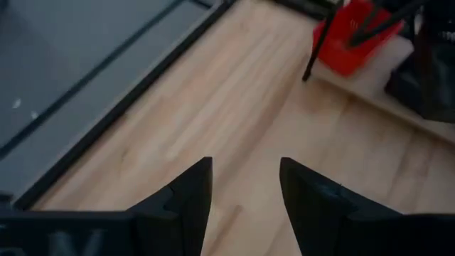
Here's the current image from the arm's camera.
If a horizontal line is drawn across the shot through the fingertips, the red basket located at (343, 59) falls above it.
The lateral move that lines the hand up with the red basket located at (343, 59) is 8 inches to the right.
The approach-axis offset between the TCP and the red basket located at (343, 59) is 14 inches.
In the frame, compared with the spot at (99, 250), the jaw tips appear higher.
